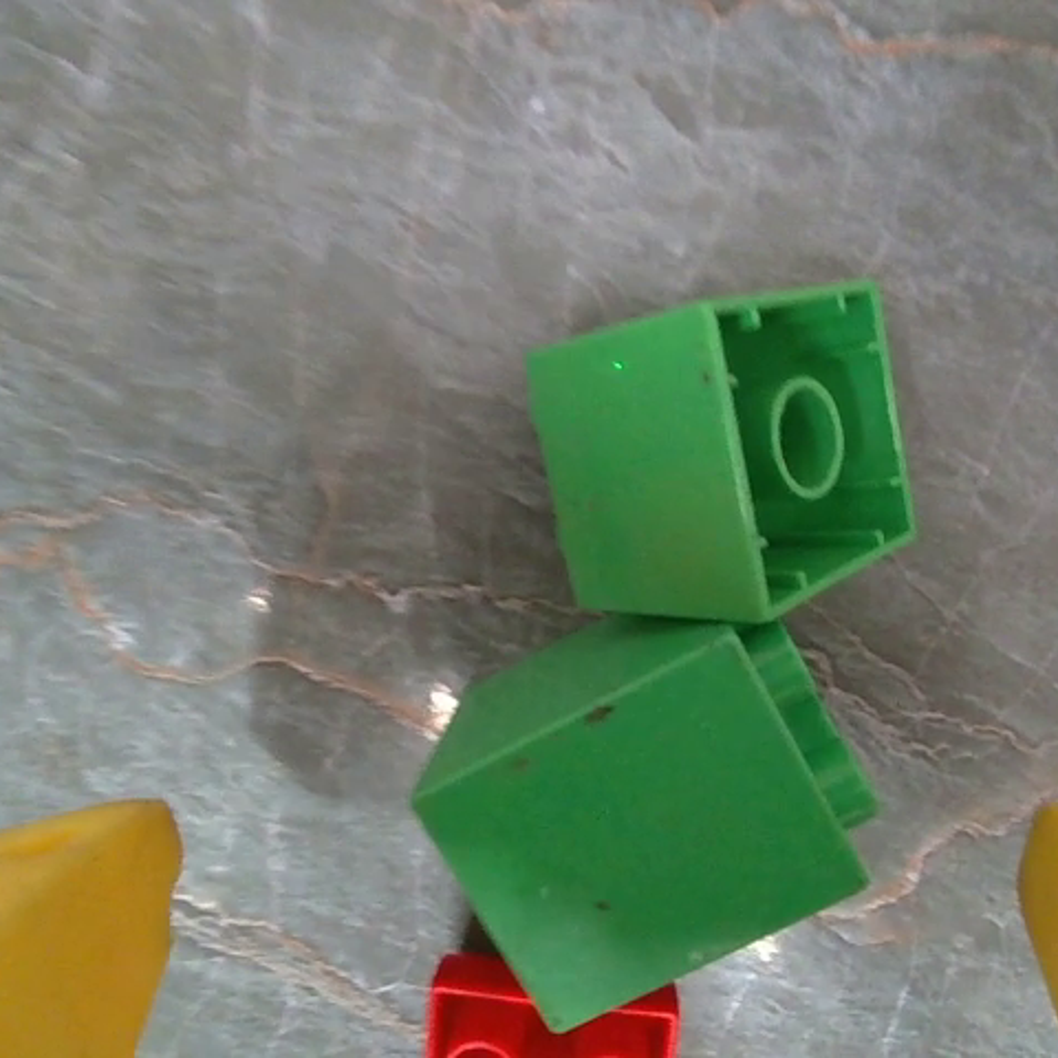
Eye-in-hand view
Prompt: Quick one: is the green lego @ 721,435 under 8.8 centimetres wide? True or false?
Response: true

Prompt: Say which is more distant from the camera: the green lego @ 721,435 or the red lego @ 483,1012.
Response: the red lego

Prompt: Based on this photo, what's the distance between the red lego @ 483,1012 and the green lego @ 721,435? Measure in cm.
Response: approximately 8.1 centimetres

